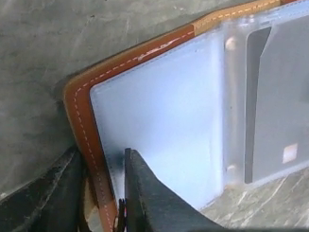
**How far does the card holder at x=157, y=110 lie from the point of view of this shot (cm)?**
About 14.8 cm from the camera.

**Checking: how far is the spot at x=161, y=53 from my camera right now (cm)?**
Roughly 14.0 cm.

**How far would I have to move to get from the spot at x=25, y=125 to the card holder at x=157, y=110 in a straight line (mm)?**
~51 mm

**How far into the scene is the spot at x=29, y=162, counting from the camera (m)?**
Around 0.140 m.

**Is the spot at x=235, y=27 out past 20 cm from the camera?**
no

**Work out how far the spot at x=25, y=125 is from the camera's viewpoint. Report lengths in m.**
About 0.132 m.

